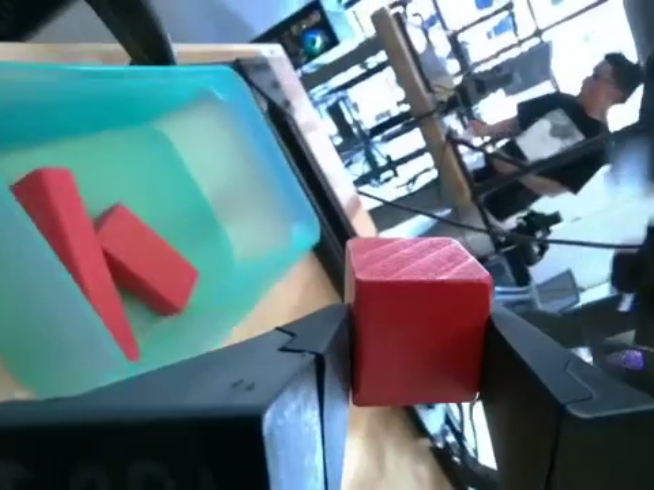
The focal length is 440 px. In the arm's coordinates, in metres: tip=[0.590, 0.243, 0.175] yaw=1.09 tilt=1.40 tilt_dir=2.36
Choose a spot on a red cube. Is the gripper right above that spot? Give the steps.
Red cube: pixel (420, 320)
Spot straight below the gripper: (15, 471)
Gap right in the image ≈ -0.011 m, ignoring height (the point only appears right of the landing spot because of the viewpoint)
Gap up in the image ≈ -0.010 m, ignoring height (the point only appears above the landing spot because of the viewpoint)
Image right, in the arm's axes = (cos(yaw), sin(yaw)) = (cos(1.09), sin(1.09)) = (0.462, 0.887)
Image up, in the arm's axes = (-sin(yaw), cos(yaw)) = (-0.887, 0.462)
Move = gap right × image right + gap up × image up = -0.011 × (0.462, 0.887) + (-0.010) × (-0.887, 0.462) = (0.004, -0.014) m
Target = tip + move = (0.590, 0.243) + (0.004, -0.014) = (0.594, 0.229) m
Length of the move = √(0.004² + (-0.014)²) = 0.015 m
Lined up (within 0.02 m)? 0.015 < 0.02, so yes
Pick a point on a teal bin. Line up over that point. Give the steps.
Teal bin: pixel (269, 162)
Spot straight below the gripper: (15, 471)
Gap right in the image ≈ 0.015 m
Gap up in the image ≈ 0.201 m
Image right, in the arm's axes = (cos(yaw), sin(yaw)) = (cos(1.09), sin(1.09)) = (0.462, 0.887)
Image up, in the arm's axes = (-sin(yaw), cos(yaw)) = (-0.887, 0.462)
Move = gap right × image right + gap up × image up = 0.015 × (0.462, 0.887) + 0.201 × (-0.887, 0.462) = (-0.171, 0.106) m
Target = tip + move = (0.590, 0.243) + (-0.171, 0.106) = (0.419, 0.349) m
Length of the move = √((-0.171)² + 0.106²) = 0.201 m
Lined up before moving (within 0.02 m)? 0.201 ≥ 0.02, so no
